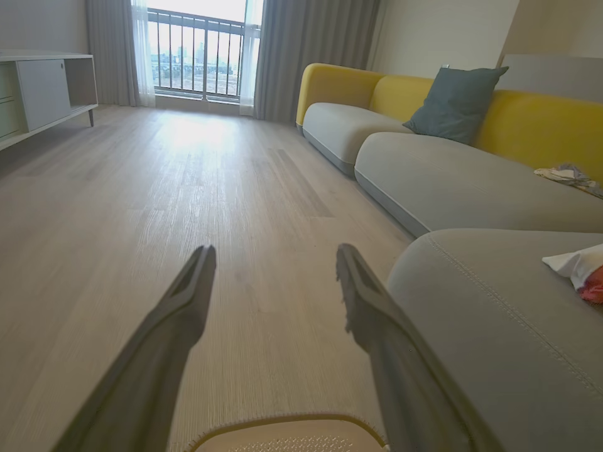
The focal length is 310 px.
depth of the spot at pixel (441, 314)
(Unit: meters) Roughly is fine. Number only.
0.56

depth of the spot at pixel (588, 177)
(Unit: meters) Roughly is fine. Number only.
1.16

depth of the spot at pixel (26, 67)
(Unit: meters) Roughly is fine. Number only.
1.21

